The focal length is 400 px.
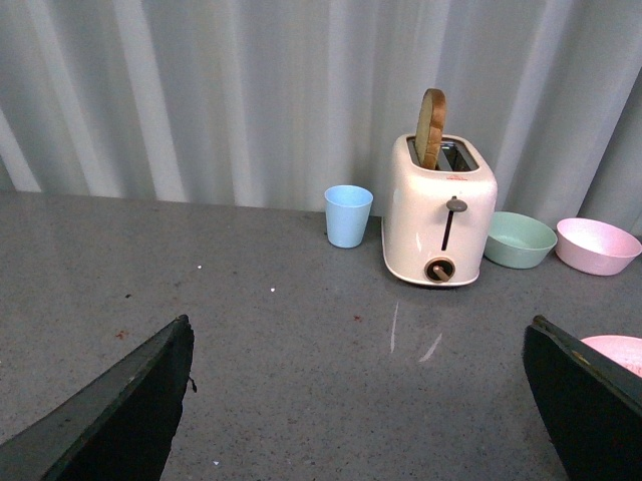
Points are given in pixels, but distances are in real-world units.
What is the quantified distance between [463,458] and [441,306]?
0.214 m

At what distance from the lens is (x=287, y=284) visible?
565 millimetres

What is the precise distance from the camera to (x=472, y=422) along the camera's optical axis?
38.3 centimetres

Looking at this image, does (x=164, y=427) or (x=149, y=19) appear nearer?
(x=164, y=427)

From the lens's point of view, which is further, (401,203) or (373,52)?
(373,52)

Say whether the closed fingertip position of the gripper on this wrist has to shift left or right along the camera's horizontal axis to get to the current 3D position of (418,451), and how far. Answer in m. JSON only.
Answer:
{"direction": "right", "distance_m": 0.079}

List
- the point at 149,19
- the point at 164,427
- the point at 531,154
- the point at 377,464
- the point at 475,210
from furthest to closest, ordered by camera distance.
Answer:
the point at 531,154, the point at 149,19, the point at 475,210, the point at 377,464, the point at 164,427

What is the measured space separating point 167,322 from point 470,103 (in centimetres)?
57.6

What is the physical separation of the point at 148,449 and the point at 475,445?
0.363 m

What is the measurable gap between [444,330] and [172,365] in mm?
455

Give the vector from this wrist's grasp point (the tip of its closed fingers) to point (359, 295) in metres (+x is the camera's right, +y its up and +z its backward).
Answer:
(0.044, -0.045, -0.445)

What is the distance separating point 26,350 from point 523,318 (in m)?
0.600

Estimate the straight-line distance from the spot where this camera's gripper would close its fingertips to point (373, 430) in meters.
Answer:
0.314

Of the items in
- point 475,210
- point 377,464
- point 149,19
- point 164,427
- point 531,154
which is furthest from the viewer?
point 531,154

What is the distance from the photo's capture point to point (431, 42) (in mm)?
589

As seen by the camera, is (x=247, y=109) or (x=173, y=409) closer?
(x=173, y=409)

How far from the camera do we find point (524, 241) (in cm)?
67.9

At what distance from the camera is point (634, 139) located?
0.627 metres

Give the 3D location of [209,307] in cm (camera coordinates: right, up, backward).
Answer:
(-14.4, -7.9, -51.9)

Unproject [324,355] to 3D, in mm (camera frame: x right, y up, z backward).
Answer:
(4, -123, -452)

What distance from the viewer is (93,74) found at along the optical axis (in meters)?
0.673

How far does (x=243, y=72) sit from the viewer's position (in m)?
0.631

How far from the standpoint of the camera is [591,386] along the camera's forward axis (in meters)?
0.076

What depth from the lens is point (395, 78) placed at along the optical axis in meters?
0.643

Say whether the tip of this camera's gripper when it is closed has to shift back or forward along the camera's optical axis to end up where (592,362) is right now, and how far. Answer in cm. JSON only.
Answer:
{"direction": "back", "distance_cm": 2.3}

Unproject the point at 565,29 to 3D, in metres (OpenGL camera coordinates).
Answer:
(0.358, 0.317, -0.580)

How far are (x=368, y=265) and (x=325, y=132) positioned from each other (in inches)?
9.37
